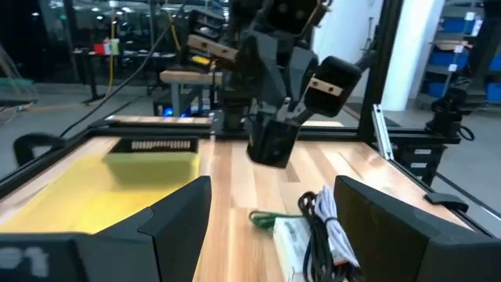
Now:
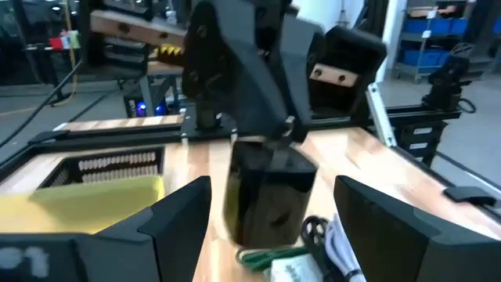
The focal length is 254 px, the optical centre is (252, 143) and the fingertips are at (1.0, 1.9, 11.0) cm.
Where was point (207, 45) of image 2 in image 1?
[248, 59]
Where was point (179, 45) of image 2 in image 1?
[232, 57]
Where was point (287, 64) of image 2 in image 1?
[292, 74]
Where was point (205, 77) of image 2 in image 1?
[245, 76]
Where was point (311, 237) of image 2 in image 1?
[307, 208]
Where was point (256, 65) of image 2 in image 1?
[275, 72]
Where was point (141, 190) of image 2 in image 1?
[182, 164]
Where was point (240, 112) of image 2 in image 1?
[263, 95]
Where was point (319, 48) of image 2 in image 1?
[316, 68]
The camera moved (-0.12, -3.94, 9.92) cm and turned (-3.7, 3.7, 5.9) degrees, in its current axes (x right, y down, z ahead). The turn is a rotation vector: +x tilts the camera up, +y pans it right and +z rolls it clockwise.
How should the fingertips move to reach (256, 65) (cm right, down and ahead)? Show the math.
In image 1: (275, 72)
Lens distortion: small, but there's too little parallax to triangulate reliably
Estimated depth ≈ 11.5 cm
Right of the camera = (x − centre x) × depth / focal length = (256 − 252) × 11.5 / 254 = 0.2 cm
Down from the camera = (y − centre y) × depth / focal length = (65 − 143) × 11.5 / 254 = -3.5 cm
Offset = (right, down, depth) − fingertips = (0.2, -3.5, 11.5) − (1.0, 1.9, 11.0) = (-0.8, -5.4, 0.5) cm
Would the fingertips close on that exact spot? no
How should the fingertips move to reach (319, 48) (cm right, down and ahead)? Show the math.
In image 1: (316, 68)
Lens distortion: small
Without the rotation = (316, 68) rotated by (3.7, -3.7, -5.9) degrees = (291, 45)
Shift in x = 291 − 319 = -28 px
Pixels from centre = 291 − 252 = 39 px
Depth = (focal length × move right − pixels from centre × move ahead) / shift = (254 × (-0.12) − 39 × 9.92) / (-28) = (-30.48 − 386.88) / (-28) = -417.36 / (-28) = 14.9 cm
Right of the camera = (x − centre x) × depth / focal length = (319 − 252) × 14.9 / 254 = 3.9 cm
Down from the camera = (y − centre y) × depth / focal length = (48 − 143) × 14.9 / 254 = -5.6 cm
Offset = (right, down, depth) − fingertips = (3.9, -5.6, 14.9) − (1.0, 1.9, 11.0) = (2.9, -7.5, 3.9) cm
Would the fingertips close on that exact spot? no
